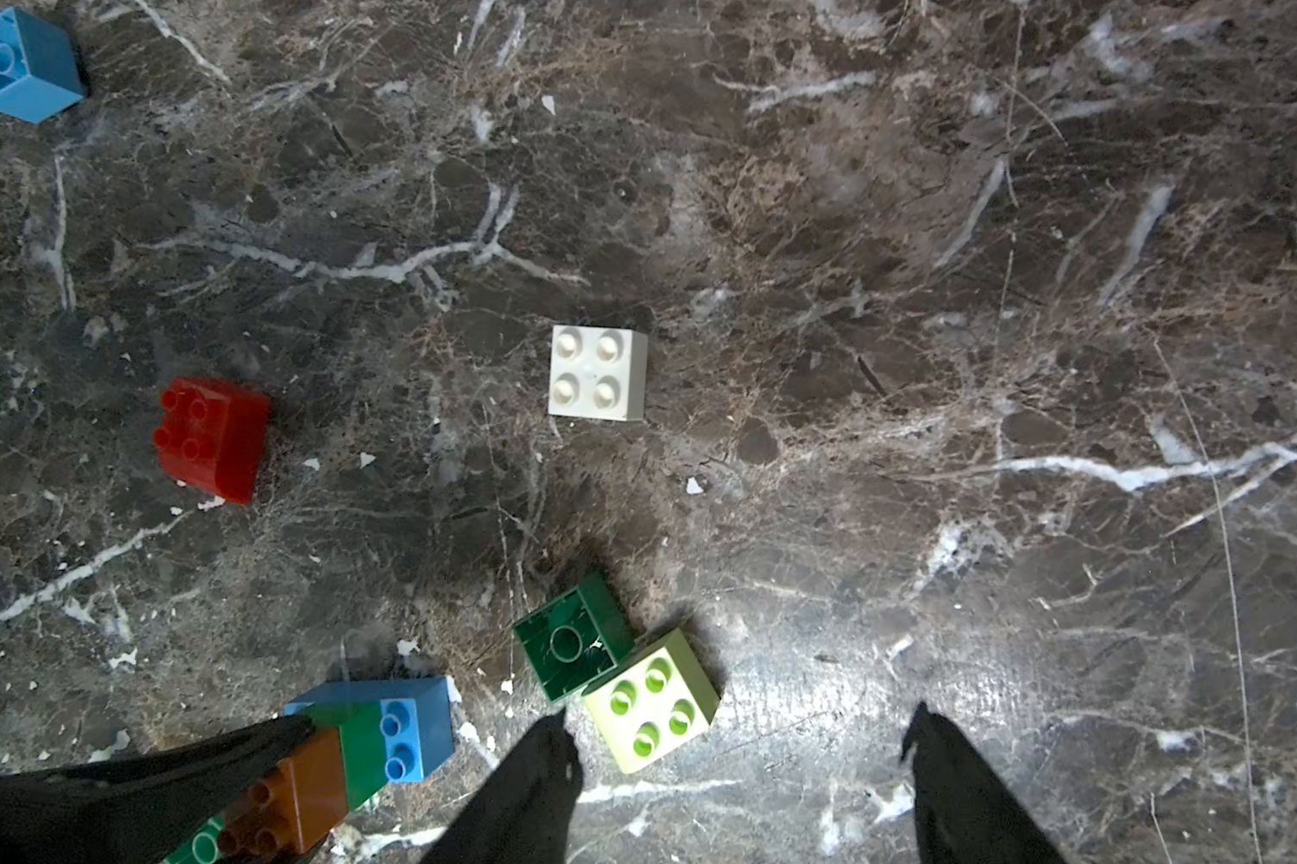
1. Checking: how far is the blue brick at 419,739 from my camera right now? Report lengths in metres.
Looks like 0.231 metres.
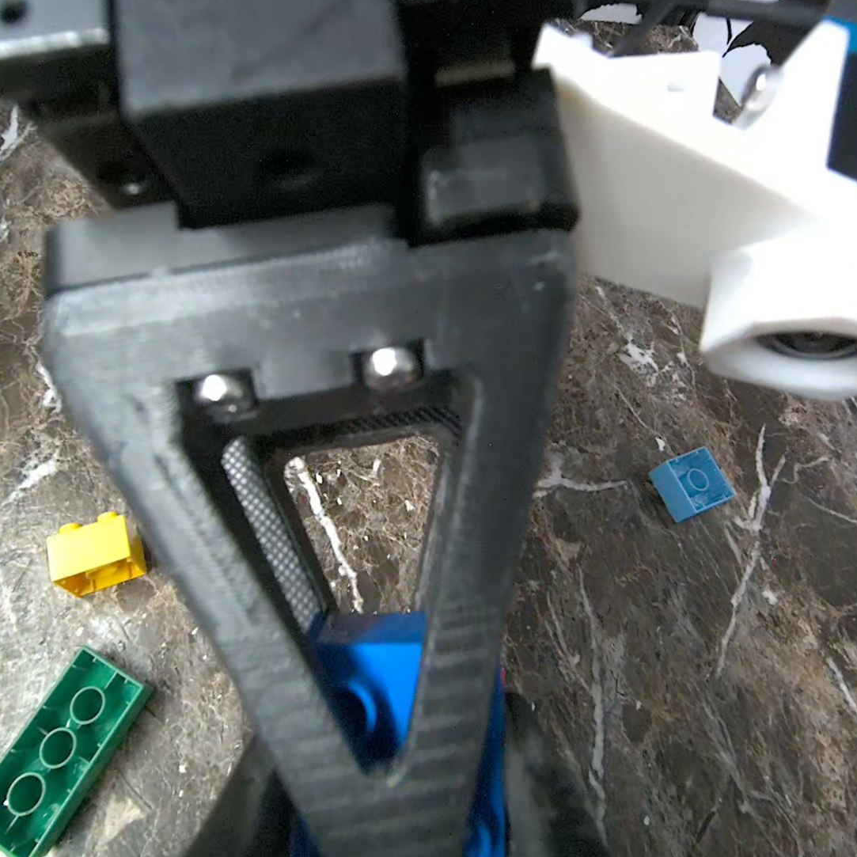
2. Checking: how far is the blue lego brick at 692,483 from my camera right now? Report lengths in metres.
Looks like 0.315 metres.
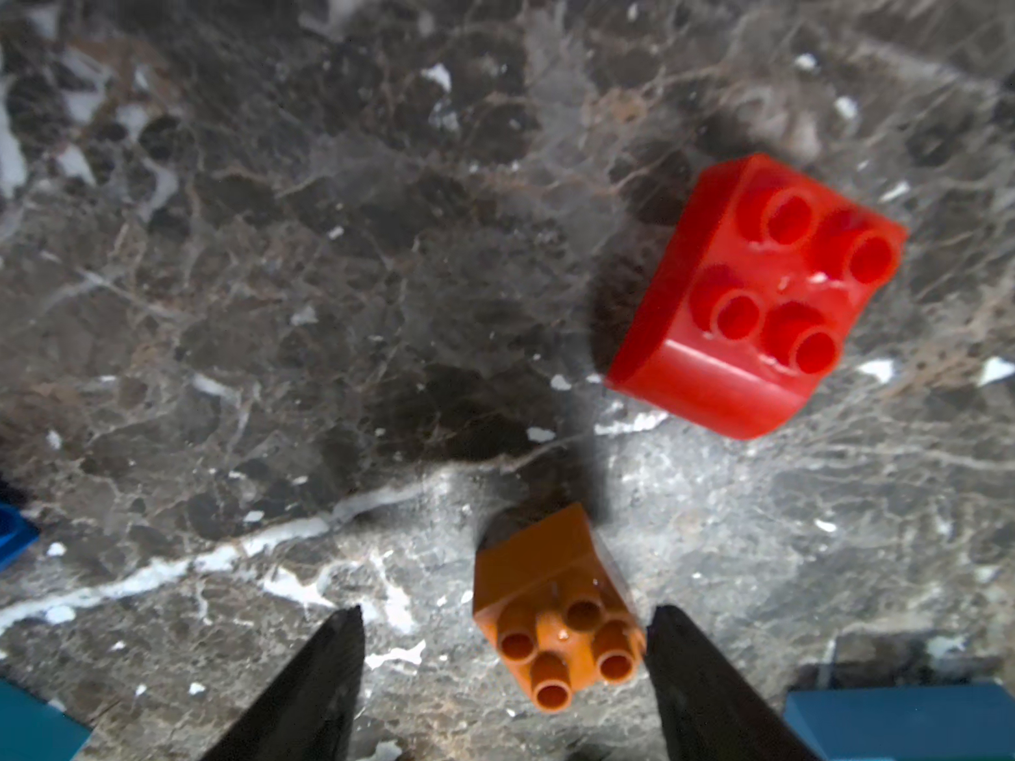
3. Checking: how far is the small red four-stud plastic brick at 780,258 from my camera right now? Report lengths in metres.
Looks like 0.077 metres.
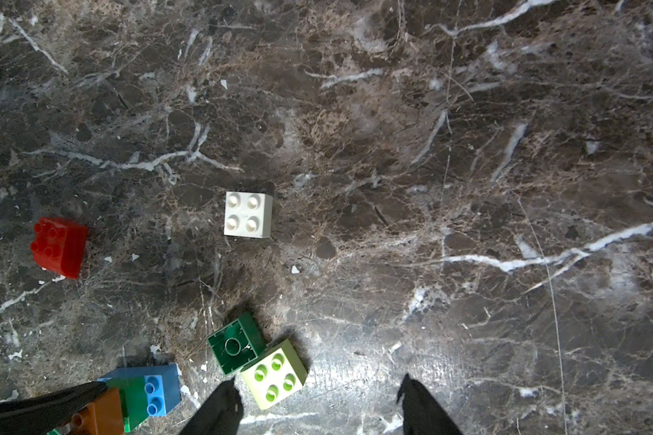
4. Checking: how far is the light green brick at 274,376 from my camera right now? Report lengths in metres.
Looks like 0.212 metres.
